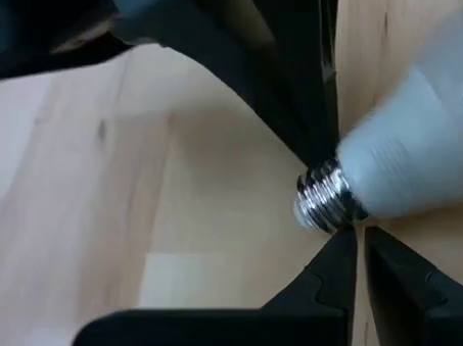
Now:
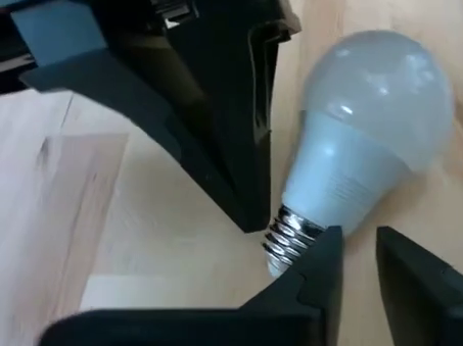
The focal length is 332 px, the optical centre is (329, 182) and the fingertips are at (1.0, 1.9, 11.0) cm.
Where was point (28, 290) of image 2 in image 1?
[92, 272]
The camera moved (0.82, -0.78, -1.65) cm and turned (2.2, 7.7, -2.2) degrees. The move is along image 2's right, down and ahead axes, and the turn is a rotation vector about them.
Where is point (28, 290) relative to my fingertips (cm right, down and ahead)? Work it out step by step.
Same point in image 1: (92, 272)
Lens distortion: small
Corrected for the turn = (92, 272) rotated by (-2.2, -7.7, 2.2) degrees = (9, 286)
Shift in x = 9 - 28 = -19 px
Pixels from centre = 9 - 329 = -320 px
Depth = (focal length * move right - pixels from centre * move ahead) / shift = (332 * 0.82 - (-320) * (-1.65)) / (-19) = (272.24 - 528) / (-19) = -255.76 / (-19) = 13.5 cm
Right of the camera: about -12.4 cm
Down from the camera: about 4.4 cm
Offset = (right, down, depth) - fingertips = (-12.4, 4.4, 13.5) - (1.0, 1.9, 11.0) = (-13.4, 2.5, 2.5) cm
Between the fingers? no
